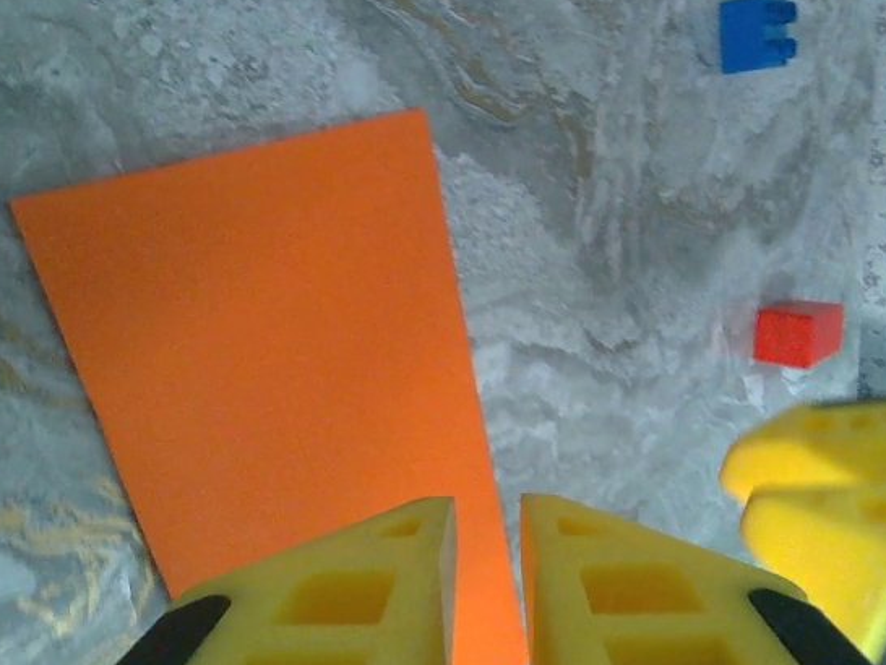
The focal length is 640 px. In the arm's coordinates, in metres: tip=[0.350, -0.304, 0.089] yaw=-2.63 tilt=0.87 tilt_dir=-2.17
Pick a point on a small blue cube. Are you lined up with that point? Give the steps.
Small blue cube: pixel (756, 33)
Going straight down, the gripper lands at: (247, 422)
Offset right in the image ≈ 0.233 m
Offset up in the image ≈ 0.129 m
Image right, in the arm's axes = (cos(yaw), sin(yaw)) = (cos(-2.63), sin(-2.63)) = (-0.872, -0.490)
Image up, in the arm's axes = (-sin(yaw), cos(yaw)) = (0.490, -0.872)
Move = offset right * image right + offset up * image up = 0.233 * (-0.872, -0.490) + 0.129 * (0.490, -0.872) = (-0.140, -0.227) m
Target = tip + move = (0.350, -0.304) + (-0.140, -0.227) = (0.210, -0.531) m
Distance to move = sqrt((-0.140)^2 + (-0.227)^2) = 0.267 m
Lined up (within 0.02 m)? 0.267 >= 0.02, so no
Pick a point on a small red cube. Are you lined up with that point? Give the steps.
Small red cube: pixel (799, 334)
Going straight down, the gripper lands at: (247, 422)
Offset right in the image ≈ 0.301 m
Offset up in the image ≈ -0.016 m (measured in the arm's xy plane; from this camera angle, the point appears above the landing spot)
Image right, in the arm's axes = (cos(yaw), sin(yaw)) = (cos(-2.63), sin(-2.63)) = (-0.872, -0.490)
Image up, in the arm's axes = (-sin(yaw), cos(yaw)) = (0.490, -0.872)
Move = offset right * image right + offset up * image up = 0.301 * (-0.872, -0.490) + (-0.016) * (0.490, -0.872) = (-0.270, -0.134) m
Target = tip + move = (0.350, -0.304) + (-0.270, -0.134) = (0.080, -0.438) m
Distance to move = sqrt((-0.270)^2 + (-0.134)^2) = 0.301 m
Lined up (within 0.02 m)? 0.301 >= 0.02, so no
